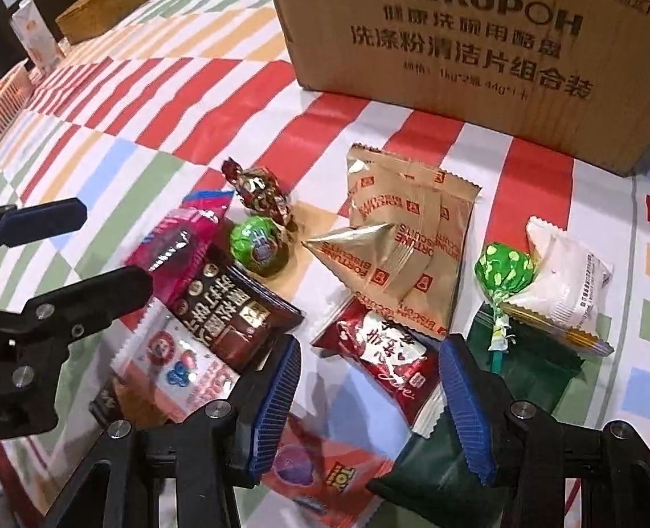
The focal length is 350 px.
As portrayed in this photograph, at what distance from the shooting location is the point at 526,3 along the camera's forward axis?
101mm

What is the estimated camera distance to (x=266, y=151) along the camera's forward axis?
0.698ft

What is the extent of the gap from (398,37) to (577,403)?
0.201 meters

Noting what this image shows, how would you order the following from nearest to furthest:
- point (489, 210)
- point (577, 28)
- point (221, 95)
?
point (577, 28), point (489, 210), point (221, 95)

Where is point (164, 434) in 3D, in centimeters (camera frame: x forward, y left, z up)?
(7.5, 4.2, -4.3)

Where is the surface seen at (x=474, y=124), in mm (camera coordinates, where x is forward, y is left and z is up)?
(189, -90, 85)

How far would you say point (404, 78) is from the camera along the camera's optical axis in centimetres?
18.2

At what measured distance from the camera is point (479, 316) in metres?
0.138

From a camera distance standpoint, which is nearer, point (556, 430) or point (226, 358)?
point (556, 430)

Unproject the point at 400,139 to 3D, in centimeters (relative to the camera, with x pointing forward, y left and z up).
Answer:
(19.5, -4.4, 7.3)

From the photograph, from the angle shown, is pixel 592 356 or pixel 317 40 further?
pixel 317 40

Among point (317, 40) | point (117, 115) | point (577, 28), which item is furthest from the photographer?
point (117, 115)

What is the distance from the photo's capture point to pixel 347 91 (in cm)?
21.6

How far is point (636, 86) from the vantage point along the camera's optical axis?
9.9 centimetres

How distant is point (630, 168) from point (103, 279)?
26.7 centimetres

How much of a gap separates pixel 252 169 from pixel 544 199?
0.160 metres

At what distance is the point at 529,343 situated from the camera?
0.402 feet

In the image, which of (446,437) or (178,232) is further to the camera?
(178,232)

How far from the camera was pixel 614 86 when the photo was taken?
0.354 feet

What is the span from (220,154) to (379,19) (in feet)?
0.433

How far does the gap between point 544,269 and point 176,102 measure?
0.998 ft

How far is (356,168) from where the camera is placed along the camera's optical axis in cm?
15.0

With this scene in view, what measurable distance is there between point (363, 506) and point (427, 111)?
21.6 centimetres
